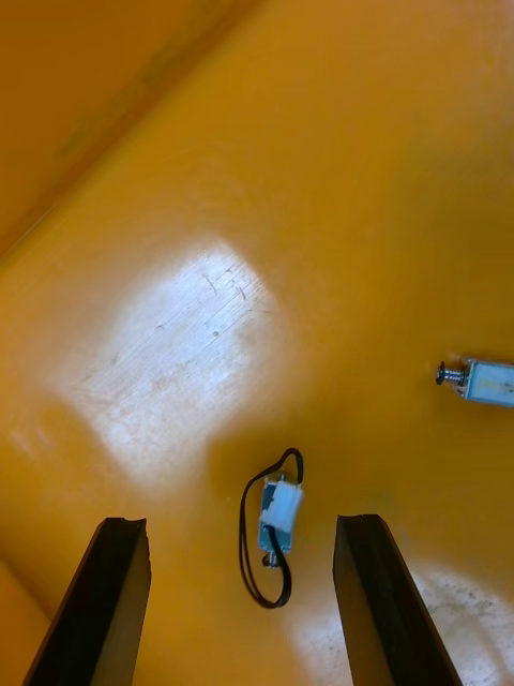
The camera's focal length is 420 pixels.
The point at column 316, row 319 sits 0.130 m from the camera.
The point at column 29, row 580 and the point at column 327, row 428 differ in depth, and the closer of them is the point at column 327, row 428.
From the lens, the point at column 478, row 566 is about 0.129 m away.
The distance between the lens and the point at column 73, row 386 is 0.145 m.
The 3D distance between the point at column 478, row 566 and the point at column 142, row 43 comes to 0.183 m.
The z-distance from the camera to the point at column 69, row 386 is 0.146 m.
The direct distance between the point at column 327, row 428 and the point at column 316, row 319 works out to 0.034 m.
